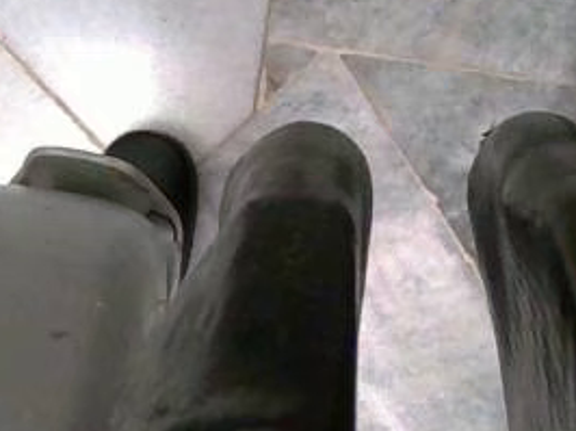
<question>what is distance of pixel column 364, row 202 to the camera</question>
<answer>About 9.0 cm.</answer>
<question>Not the pixel distance, the real one: how far is pixel column 284, row 79 from pixel column 470, row 100?</question>
<answer>About 13.7 cm.</answer>
<question>Estimate the true distance between pixel column 538, row 16 and pixel column 46, row 68.</question>
<answer>About 35.0 cm.</answer>
<question>Depth of pixel column 46, row 68 from the viewer?</question>
<answer>About 62.0 cm.</answer>
<question>What's the camera depth reading for pixel column 421, row 83?</question>
<answer>About 62.9 cm.</answer>
<question>Roughly how far is pixel column 364, row 202 from pixel column 421, row 83 in the actual scene?</question>
<answer>About 55.5 cm.</answer>
